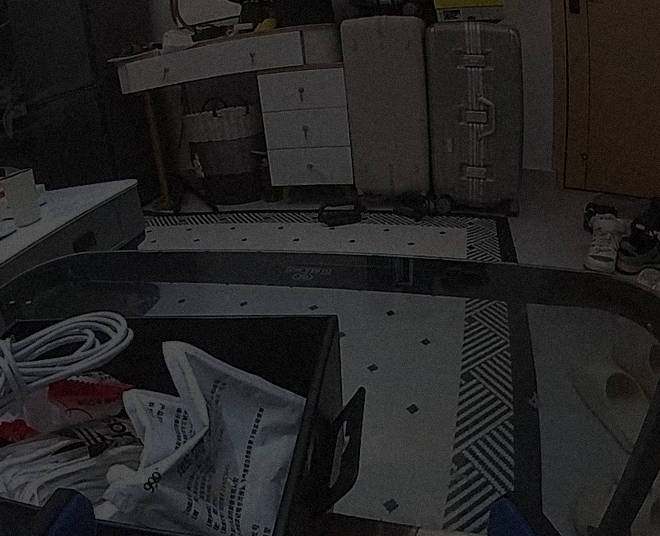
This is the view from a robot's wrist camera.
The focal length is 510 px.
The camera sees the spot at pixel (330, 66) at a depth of 5.9 feet.
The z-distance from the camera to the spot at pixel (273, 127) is 6.4 feet.
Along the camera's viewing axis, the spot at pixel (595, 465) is 2.4 feet out.
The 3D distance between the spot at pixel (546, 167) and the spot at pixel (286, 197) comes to 4.0 feet.
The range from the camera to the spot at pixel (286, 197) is 7.0 feet.
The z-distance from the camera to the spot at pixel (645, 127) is 6.4 feet.
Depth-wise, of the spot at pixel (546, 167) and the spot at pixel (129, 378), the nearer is the spot at pixel (129, 378).
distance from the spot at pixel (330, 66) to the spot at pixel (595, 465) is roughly 5.2 feet
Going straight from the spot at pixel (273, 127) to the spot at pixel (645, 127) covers 5.5 feet.
